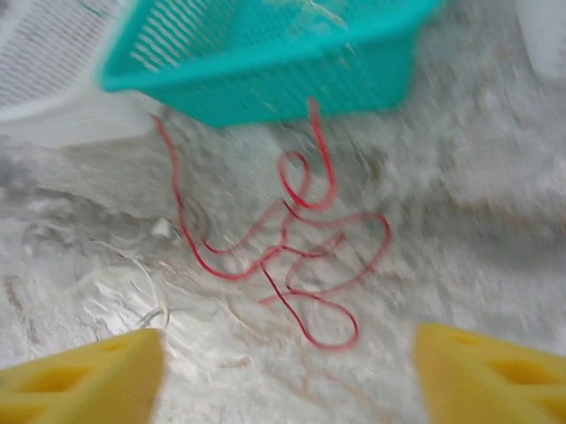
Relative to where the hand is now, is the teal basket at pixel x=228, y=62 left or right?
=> From what I can see, left.
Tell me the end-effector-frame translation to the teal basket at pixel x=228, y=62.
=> You'd move 1.3in to the left, 2.6in up and 6.2in forward.
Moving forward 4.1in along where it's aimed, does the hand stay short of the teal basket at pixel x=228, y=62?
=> yes
